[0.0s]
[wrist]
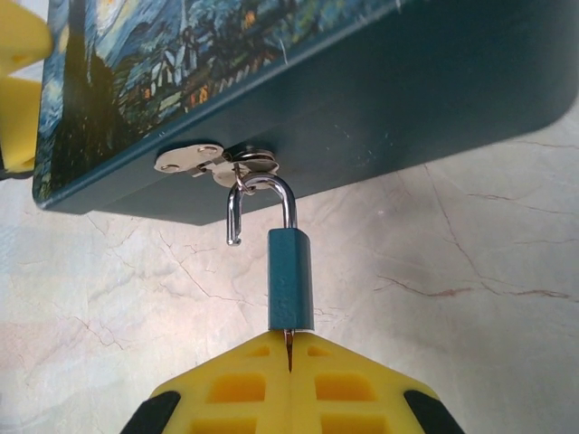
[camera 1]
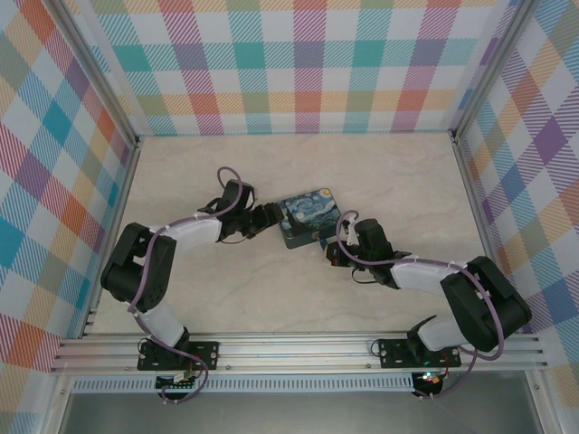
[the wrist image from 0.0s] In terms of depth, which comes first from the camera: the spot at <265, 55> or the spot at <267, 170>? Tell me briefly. Closer: the spot at <265, 55>
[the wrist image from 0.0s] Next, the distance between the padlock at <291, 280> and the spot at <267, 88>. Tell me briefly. About 5 cm.
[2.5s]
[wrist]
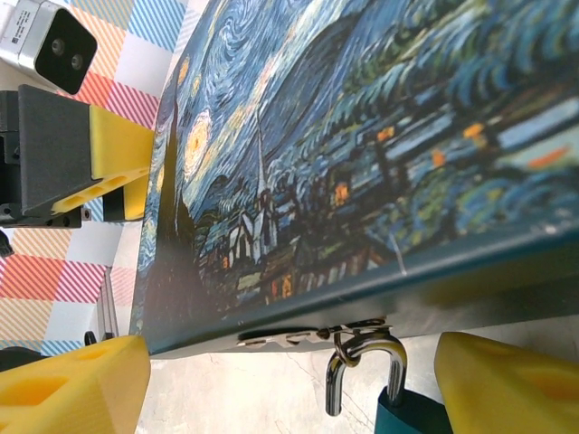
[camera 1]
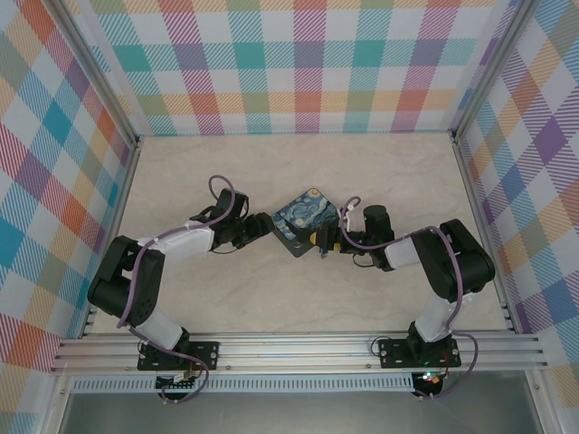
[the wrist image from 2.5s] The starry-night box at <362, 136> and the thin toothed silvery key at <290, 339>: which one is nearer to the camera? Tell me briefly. Should be the starry-night box.
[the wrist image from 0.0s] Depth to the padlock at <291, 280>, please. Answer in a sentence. Its depth is about 9 cm.
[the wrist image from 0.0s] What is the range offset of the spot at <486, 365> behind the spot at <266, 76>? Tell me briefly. 3 cm more distance.
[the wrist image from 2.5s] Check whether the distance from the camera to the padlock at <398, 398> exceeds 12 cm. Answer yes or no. no
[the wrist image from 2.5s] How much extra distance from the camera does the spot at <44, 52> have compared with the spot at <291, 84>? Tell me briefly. Approximately 13 cm.
